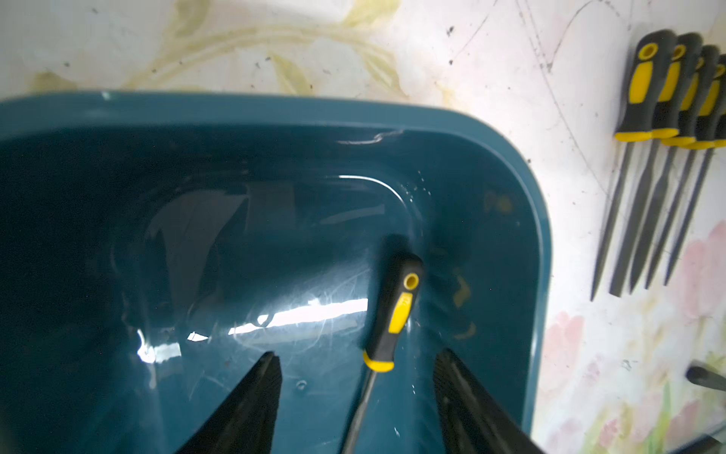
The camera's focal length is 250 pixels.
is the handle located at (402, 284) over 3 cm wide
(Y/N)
N

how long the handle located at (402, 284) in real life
6.3 cm

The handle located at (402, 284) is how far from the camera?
12.7 cm

